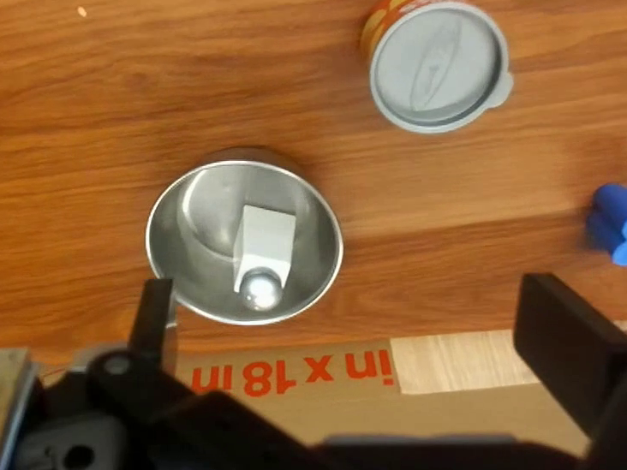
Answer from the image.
### depth of the point at (242, 351)
In centimeters, please. Digits only.
48.6

### The point at (510, 368) and the bottle at (265, 242): which is further from the camera?
point at (510, 368)

### The bowl at (320, 253) — depth, in centimeters? Digits only.
40.1

### Between the point at (190, 372) and the point at (275, 437), which is further from where the shot was taken?
point at (190, 372)

### From the camera's point of view, is the point at (157, 217) or the point at (123, 407) farther away?
point at (157, 217)

### The point at (275, 437) and the bowl at (320, 253): distance, in centimeters? Digits only.
31.4

### Distance of the point at (397, 233) from the lens, in centimeters? Digits only.
42.9

### Between the bottle at (265, 242) and the point at (397, 233), what's the distance, in centimeters? Digits only.
9.6

